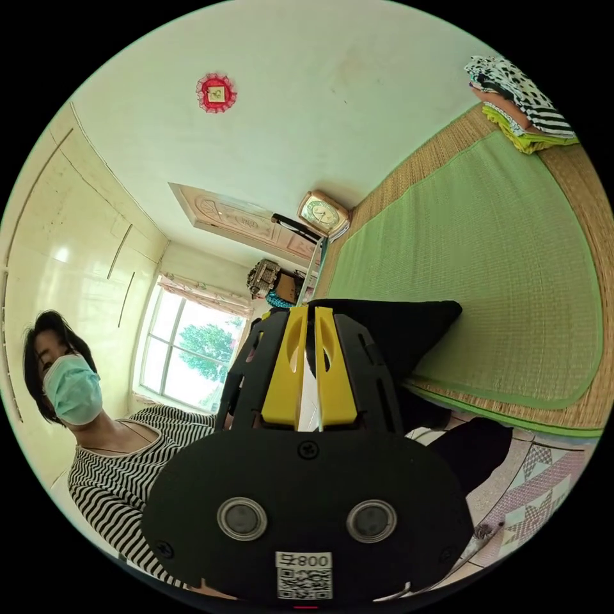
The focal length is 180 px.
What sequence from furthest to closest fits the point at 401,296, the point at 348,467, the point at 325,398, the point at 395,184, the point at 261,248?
the point at 261,248 > the point at 395,184 > the point at 401,296 > the point at 325,398 > the point at 348,467

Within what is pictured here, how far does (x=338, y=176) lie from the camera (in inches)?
33.88

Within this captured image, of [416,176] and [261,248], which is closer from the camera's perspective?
[416,176]

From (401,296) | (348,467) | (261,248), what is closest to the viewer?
(348,467)

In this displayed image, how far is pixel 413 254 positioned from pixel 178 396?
432.2 centimetres

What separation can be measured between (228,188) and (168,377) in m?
3.68

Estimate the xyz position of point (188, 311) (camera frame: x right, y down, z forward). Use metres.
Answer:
(-2.324, 0.001, 3.107)

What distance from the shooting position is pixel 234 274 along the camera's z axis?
3112 millimetres

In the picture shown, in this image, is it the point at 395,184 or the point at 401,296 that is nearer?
the point at 401,296

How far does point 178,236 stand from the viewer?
8.612 feet

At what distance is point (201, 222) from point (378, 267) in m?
2.52

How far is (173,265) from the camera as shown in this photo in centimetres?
285.9

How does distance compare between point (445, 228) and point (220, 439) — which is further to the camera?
point (445, 228)

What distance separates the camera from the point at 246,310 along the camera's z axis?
124.36 inches

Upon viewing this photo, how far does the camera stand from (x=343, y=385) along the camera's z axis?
7.0 centimetres

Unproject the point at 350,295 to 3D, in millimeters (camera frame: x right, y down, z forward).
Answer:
(198, -71, 790)

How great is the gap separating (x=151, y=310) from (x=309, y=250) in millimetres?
3349

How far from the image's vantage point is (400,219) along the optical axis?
0.57m

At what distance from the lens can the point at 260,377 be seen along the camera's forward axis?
0.234 feet

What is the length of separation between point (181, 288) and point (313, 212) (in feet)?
9.85

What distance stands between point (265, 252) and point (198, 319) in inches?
78.62

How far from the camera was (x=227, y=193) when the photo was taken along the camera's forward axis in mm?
1265

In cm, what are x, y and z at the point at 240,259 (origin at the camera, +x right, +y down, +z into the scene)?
(-113.9, -89.2, 291.1)
